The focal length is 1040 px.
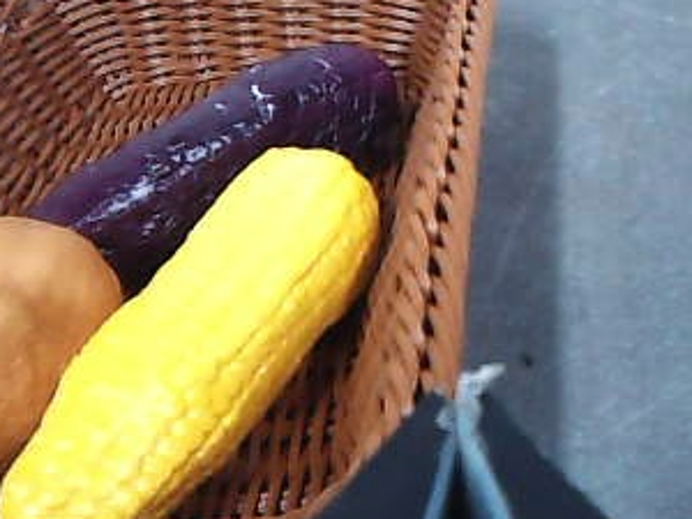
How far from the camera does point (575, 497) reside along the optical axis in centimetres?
9.8

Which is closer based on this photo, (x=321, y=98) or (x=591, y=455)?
(x=591, y=455)

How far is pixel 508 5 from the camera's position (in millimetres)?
464

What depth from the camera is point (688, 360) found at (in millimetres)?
287

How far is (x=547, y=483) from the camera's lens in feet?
0.332

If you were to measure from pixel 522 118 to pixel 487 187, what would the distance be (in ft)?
0.150

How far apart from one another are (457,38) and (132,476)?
167mm

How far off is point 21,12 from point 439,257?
0.235 meters

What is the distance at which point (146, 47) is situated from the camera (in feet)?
1.399

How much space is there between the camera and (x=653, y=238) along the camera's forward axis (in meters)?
0.328

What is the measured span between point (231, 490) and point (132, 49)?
0.218 metres

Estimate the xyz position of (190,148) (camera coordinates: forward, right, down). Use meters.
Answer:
(0.318, -0.046, -0.033)

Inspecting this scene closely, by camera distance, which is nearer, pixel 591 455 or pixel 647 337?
pixel 591 455

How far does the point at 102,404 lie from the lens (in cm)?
23.6

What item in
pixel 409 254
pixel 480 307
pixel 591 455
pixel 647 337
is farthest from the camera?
pixel 480 307

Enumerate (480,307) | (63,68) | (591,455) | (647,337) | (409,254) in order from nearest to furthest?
(409,254)
(591,455)
(647,337)
(480,307)
(63,68)

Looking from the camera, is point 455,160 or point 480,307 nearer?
point 455,160

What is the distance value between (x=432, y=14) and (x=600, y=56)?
81 millimetres

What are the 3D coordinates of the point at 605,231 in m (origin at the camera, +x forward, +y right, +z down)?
(0.335, 0.085, -0.009)

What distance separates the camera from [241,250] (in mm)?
267

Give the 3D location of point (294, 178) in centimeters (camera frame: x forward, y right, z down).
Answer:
(28.6, -1.4, -2.2)

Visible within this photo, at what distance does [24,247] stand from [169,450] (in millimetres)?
63

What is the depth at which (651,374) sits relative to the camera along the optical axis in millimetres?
285
